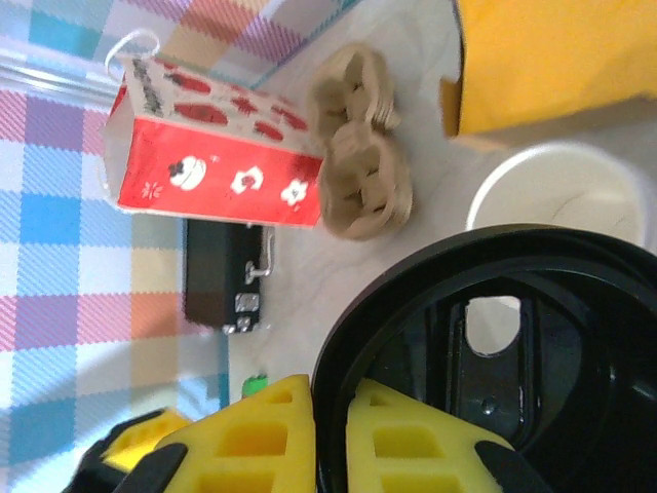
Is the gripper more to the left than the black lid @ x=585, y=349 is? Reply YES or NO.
YES
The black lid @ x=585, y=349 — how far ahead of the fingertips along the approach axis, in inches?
0.5 in
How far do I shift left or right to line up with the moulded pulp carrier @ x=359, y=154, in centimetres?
right: 3.6 cm
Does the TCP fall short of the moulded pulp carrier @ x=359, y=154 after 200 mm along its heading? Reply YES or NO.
YES
